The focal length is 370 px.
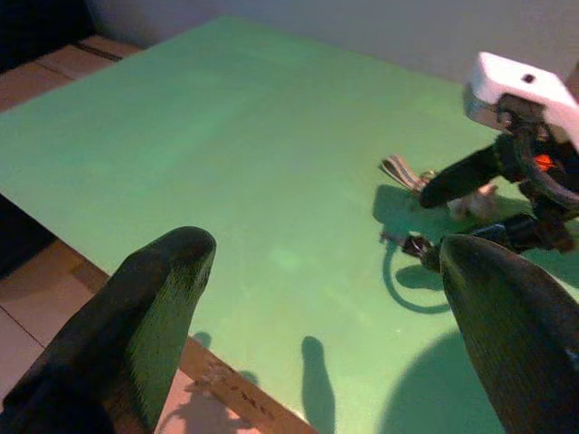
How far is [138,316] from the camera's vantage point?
0.205 feet

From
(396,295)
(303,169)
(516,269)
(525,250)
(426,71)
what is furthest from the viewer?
(426,71)

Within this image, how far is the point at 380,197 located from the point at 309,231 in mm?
79

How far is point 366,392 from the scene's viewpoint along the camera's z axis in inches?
9.46

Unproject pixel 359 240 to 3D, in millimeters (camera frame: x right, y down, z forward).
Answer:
(58, 20, 317)

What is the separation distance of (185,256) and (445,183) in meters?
0.24

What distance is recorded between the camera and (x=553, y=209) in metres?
0.20

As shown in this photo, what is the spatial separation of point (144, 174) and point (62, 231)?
0.293ft

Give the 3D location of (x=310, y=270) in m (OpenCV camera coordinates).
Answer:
(0.015, 0.043, 0.298)

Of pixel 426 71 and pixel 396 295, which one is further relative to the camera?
pixel 426 71

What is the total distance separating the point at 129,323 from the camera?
61 mm

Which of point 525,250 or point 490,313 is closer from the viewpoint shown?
point 490,313

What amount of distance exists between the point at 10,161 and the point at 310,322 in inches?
13.68

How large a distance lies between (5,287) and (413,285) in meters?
0.97

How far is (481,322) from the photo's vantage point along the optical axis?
8.1 centimetres

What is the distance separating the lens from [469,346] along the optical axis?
0.09 metres

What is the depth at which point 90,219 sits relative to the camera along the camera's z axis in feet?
1.08

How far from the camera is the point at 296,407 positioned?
23.7cm

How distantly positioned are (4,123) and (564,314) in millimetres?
531

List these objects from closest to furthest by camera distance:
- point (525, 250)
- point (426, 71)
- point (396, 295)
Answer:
point (525, 250), point (396, 295), point (426, 71)

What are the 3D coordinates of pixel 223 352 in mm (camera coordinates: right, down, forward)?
(-48, 94, 257)

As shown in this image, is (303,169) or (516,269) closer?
(516,269)

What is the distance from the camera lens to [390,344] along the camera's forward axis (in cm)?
26.0
